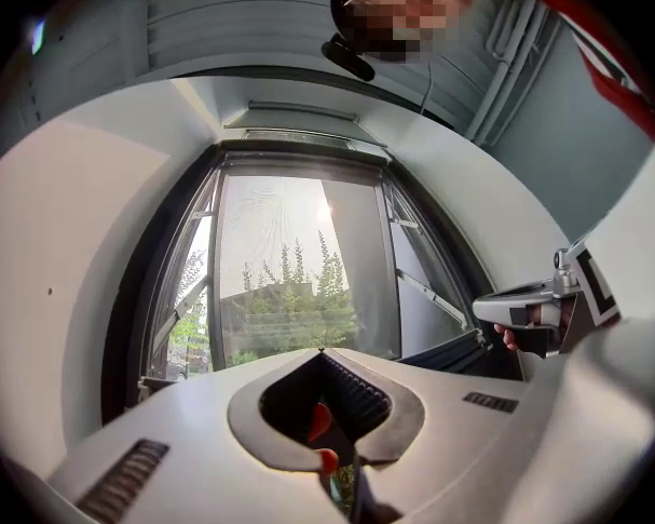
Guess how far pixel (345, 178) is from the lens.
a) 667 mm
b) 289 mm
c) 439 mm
a
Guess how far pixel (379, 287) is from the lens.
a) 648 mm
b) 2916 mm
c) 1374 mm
a
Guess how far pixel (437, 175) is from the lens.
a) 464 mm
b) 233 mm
a
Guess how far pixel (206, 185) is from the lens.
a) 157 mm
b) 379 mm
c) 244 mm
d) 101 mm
b
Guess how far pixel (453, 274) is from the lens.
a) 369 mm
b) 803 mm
a
